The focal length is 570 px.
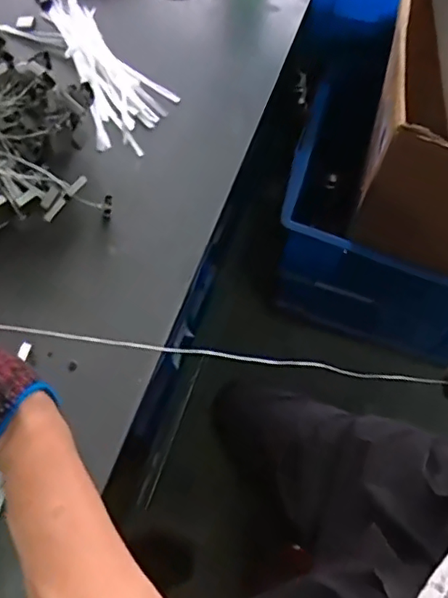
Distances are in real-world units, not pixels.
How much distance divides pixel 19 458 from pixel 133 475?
2.817 ft

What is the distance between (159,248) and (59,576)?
1.398ft

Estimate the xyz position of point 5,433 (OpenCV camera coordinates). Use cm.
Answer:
(-13.5, 8.1, 36.9)

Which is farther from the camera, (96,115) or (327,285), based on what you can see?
(327,285)

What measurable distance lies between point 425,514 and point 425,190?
483mm

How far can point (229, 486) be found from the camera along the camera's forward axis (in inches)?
45.90

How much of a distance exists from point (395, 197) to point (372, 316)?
0.418 m

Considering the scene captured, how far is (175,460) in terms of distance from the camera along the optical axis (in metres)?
1.175

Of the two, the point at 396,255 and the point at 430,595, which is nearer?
the point at 430,595

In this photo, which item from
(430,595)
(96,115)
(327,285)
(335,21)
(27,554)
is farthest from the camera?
(327,285)

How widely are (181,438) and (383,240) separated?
554 millimetres

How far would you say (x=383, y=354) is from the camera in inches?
54.94

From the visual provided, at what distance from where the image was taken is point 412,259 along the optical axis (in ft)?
3.287

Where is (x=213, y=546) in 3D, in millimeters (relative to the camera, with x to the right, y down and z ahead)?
(-20, 460, 1165)

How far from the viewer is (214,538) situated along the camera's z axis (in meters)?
1.166

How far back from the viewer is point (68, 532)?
35.2 centimetres

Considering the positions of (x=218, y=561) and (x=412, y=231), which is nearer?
(x=412, y=231)

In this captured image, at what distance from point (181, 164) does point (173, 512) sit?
72.2cm

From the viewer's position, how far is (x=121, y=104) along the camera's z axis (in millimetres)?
770

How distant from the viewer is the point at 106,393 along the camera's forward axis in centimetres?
65.0

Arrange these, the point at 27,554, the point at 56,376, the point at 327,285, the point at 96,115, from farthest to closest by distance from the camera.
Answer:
the point at 327,285
the point at 96,115
the point at 56,376
the point at 27,554

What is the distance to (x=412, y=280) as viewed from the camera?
104.1 cm

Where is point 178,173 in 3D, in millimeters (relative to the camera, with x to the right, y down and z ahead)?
(-61, -172, 760)
